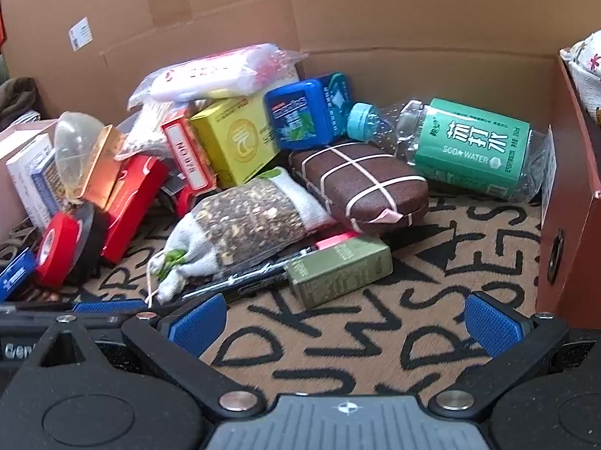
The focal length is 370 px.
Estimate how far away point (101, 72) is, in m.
0.455
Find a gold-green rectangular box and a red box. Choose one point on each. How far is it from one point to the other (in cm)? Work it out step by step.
Gold-green rectangular box: at (322, 276), depth ≈ 21.4 cm
Red box: at (144, 174), depth ≈ 29.7 cm
Difference in the image plane ≈ 18.2 cm
Depth difference = 29.7 - 21.4 = 8.3 cm
Total distance = √(difference in the image plane² + depth difference²) = √(18.2² + 8.3²) = 20.0 cm
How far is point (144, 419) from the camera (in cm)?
4.6
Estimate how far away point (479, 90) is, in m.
0.272
